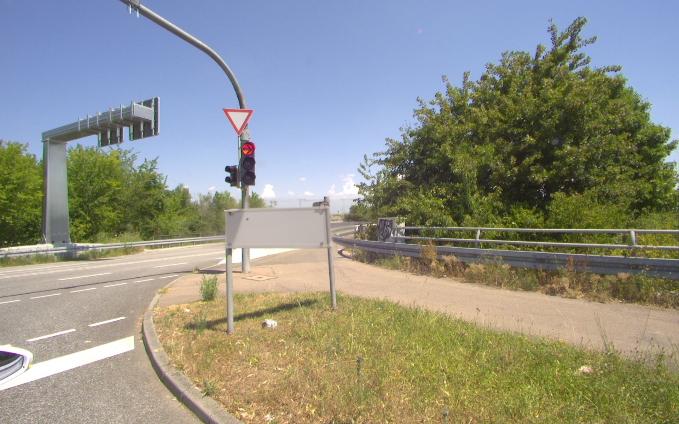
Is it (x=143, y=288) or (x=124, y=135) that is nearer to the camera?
(x=143, y=288)

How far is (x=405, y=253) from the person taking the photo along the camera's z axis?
30.1ft

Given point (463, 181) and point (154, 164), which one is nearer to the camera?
point (463, 181)

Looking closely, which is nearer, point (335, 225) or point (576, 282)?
point (335, 225)

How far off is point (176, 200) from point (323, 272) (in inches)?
1370

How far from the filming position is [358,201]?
63.4 feet

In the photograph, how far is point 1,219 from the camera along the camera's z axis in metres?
21.2

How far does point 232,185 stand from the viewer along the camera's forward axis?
9.54 m

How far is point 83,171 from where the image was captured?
27.7m

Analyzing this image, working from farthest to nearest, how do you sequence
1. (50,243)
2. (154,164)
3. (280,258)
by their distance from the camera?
(154,164)
(50,243)
(280,258)

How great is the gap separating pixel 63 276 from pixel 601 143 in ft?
53.0

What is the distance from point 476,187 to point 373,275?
3.50 m

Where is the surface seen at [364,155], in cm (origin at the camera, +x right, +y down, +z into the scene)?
(133, -329, 1885)

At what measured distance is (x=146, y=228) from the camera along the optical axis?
34113 millimetres

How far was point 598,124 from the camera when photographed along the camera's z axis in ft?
27.5

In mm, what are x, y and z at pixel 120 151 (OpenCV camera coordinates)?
(-20631, -6074, 32679)

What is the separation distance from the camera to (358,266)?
9.78 m

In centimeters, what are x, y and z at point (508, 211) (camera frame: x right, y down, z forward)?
(439, -18, 907)

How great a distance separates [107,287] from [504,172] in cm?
1020

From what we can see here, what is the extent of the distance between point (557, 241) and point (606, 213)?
1.07 meters

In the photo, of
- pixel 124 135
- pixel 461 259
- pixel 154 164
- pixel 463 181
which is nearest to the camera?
pixel 461 259

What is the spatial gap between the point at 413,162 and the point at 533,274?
637 cm

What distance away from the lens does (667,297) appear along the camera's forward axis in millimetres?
5402
